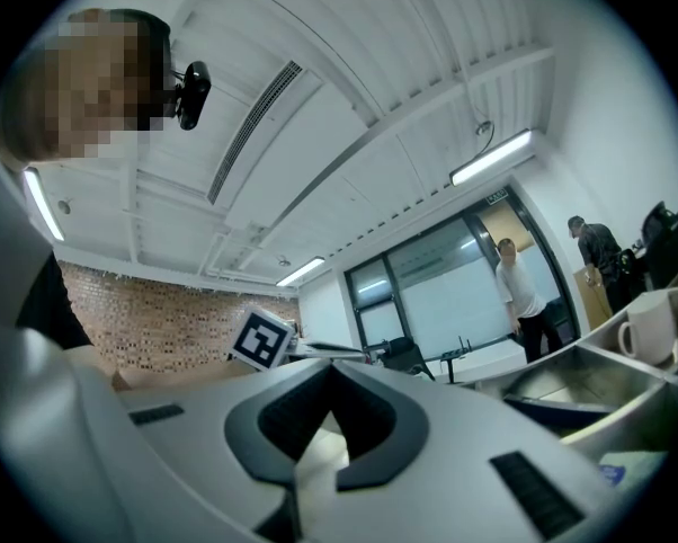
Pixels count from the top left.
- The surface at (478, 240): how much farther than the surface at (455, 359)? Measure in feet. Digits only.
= 1.3
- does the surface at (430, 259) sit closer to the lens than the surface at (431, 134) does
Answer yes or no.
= no
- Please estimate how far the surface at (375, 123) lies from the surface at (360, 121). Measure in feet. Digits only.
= 1.5
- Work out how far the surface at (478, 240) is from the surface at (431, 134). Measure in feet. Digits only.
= 6.0
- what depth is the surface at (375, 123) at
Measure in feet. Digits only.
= 4.4
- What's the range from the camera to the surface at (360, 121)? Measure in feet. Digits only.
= 3.4
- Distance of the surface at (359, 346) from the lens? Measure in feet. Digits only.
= 10.4
